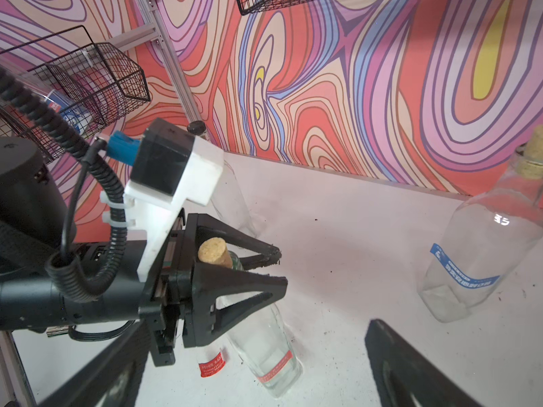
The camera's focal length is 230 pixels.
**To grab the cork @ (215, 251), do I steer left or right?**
left

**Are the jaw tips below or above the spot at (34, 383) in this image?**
above

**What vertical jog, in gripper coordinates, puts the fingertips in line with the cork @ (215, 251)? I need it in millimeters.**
23 millimeters down

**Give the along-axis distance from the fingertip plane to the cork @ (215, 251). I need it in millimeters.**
81 millimeters

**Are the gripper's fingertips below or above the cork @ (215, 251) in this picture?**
below

